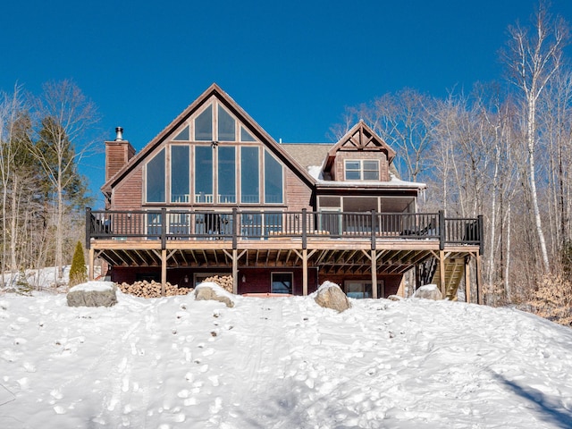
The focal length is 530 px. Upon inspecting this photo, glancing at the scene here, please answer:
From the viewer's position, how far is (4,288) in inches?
922

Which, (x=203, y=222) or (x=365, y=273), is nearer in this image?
(x=203, y=222)

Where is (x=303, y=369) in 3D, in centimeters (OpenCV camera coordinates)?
(30, 267, 921)

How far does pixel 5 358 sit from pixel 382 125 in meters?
32.9

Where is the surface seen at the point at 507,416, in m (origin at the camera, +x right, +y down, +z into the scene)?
(3.07, 2.81, 7.41)

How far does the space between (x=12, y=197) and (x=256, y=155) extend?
57.6ft

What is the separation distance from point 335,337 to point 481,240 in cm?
800

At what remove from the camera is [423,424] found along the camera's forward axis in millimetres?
7262

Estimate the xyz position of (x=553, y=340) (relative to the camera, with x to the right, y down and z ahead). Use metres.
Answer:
(5.61, 2.65, 11.20)

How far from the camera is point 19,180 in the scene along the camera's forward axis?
31.5 metres

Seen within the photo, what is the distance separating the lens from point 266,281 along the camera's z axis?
20156mm

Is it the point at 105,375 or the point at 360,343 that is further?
the point at 360,343

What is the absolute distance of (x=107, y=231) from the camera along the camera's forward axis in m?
17.1

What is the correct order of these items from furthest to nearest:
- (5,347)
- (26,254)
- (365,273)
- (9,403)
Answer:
(26,254)
(365,273)
(5,347)
(9,403)

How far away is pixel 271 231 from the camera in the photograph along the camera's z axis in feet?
62.1

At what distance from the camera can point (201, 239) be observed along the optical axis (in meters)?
17.8

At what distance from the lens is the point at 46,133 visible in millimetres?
34031

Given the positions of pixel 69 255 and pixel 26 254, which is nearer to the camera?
pixel 26 254

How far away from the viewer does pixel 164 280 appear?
16.7 metres

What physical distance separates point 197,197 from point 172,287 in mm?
3446

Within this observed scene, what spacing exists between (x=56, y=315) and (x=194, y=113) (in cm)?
1049

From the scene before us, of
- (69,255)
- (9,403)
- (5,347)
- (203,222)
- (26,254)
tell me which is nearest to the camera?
(9,403)

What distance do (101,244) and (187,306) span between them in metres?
5.36
